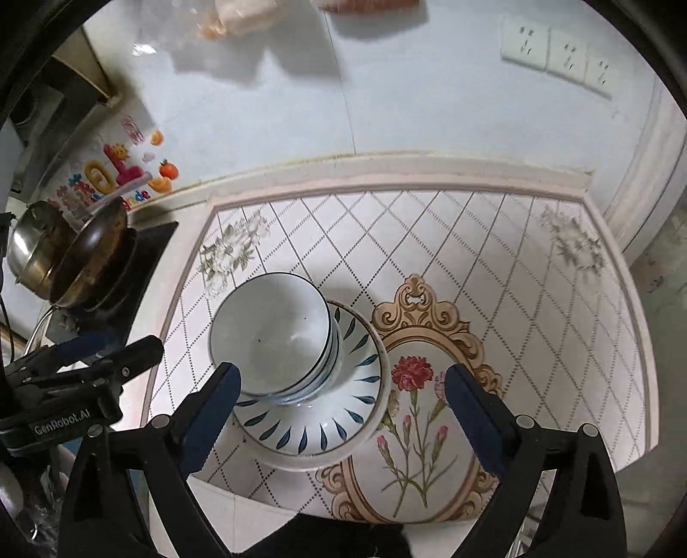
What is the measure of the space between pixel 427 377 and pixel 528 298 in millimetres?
187

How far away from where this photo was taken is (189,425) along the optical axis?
0.068 m

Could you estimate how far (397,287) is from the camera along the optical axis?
357 mm

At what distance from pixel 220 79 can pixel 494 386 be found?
624mm

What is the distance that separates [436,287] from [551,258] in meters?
0.217

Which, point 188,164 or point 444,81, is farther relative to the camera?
point 188,164

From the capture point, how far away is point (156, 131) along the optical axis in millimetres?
391

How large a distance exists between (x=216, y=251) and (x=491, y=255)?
479mm

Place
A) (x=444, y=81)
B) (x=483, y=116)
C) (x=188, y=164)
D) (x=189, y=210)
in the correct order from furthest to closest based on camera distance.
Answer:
(x=189, y=210) > (x=188, y=164) > (x=483, y=116) > (x=444, y=81)

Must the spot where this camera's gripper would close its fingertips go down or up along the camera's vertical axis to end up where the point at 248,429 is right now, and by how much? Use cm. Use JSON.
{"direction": "down", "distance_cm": 11.3}

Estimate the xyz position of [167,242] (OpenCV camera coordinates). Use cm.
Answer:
(-41.4, -12.0, 52.2)

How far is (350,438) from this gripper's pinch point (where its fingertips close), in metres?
0.145

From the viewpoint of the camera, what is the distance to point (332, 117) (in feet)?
1.291

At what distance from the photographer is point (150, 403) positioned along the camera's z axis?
32.8 centimetres

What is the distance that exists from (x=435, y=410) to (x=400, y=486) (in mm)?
98

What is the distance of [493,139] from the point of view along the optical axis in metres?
0.376

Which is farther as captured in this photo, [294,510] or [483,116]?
[483,116]

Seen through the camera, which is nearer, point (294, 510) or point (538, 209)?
point (294, 510)

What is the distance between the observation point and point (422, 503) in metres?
0.215

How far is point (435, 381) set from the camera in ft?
0.939

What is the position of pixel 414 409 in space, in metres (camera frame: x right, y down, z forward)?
(0.082, 0.132, 0.276)

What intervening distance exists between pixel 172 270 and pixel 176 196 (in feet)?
0.753

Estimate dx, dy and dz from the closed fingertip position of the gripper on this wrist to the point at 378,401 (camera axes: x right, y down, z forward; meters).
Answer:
(0.034, 0.072, 0.119)

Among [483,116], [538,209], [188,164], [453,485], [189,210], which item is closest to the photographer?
[453,485]

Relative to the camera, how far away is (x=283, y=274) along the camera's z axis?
0.241 meters

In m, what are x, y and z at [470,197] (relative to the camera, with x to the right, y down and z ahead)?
(0.230, -0.172, 0.418)

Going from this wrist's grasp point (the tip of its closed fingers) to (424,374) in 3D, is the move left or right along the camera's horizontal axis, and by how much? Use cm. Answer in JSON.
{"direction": "right", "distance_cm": 9.5}
